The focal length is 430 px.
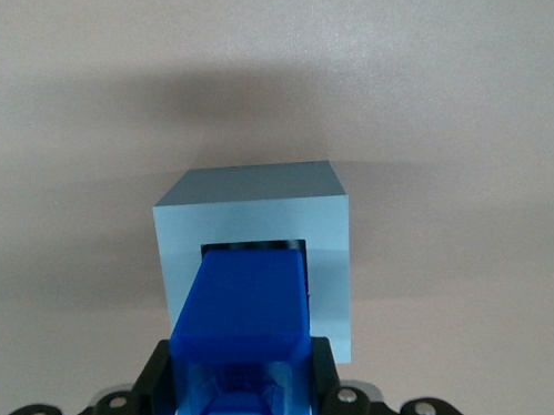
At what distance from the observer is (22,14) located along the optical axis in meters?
0.245

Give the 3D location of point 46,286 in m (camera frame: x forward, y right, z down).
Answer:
(0.298, -0.162, 0.056)

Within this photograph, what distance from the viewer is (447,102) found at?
0.258 metres

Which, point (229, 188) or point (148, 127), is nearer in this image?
point (229, 188)

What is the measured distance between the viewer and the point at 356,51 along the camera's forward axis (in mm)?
249

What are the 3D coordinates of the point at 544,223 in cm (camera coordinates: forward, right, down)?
(28.0, 17.5, 1.1)

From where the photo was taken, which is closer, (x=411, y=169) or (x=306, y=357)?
(x=306, y=357)

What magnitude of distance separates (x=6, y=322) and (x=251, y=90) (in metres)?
0.243

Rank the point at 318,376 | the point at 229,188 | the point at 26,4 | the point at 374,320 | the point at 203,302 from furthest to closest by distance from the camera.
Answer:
the point at 374,320
the point at 26,4
the point at 229,188
the point at 203,302
the point at 318,376

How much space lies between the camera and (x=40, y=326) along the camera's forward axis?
30.8 centimetres

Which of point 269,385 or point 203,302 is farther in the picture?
point 203,302

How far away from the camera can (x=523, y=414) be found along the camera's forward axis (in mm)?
325

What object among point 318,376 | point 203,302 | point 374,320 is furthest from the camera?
point 374,320

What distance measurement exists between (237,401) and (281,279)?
57 mm

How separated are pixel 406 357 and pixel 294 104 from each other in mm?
198

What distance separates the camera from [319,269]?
20.6 cm

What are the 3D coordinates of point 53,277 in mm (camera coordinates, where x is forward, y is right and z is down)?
(296, -156, 49)

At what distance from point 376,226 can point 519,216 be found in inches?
3.64

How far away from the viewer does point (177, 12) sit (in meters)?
0.244

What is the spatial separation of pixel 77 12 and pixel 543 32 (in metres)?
0.271

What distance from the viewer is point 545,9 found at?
0.242 metres

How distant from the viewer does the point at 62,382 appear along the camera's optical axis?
322 millimetres

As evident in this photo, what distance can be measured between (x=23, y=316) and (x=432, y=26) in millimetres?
334
